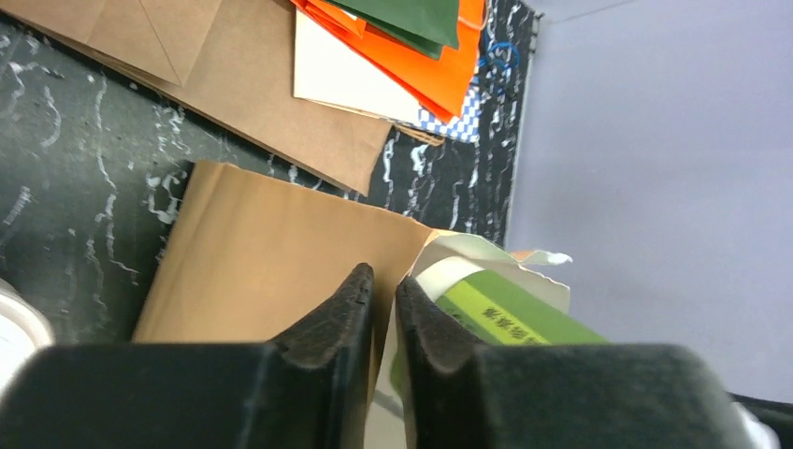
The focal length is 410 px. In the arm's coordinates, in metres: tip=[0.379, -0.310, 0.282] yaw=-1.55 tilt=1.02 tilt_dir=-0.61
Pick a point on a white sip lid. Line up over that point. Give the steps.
White sip lid: at (25, 331)
Going straight down, the gripper lands at: (300, 255)
Gap right in the picture ≈ -0.097 m
Gap up in the picture ≈ -0.037 m
Picture right, in the arm's axes = (cos(yaw), sin(yaw)) = (cos(-1.55), sin(-1.55)) = (0.021, -1.000)
Picture up, in the arm's axes = (-sin(yaw), cos(yaw)) = (1.000, 0.021)
Move = gap right * picture right + gap up * picture up = -0.097 * (0.021, -1.000) + (-0.037) * (1.000, 0.021) = (-0.039, 0.096) m
Goal = tip + move = (0.379, -0.310) + (-0.039, 0.096) = (0.340, -0.214) m
Length of the move = sqrt((-0.039)^2 + 0.096^2) = 0.104 m
Lined up before moving (within 0.02 m)? 0.104 >= 0.02, so no
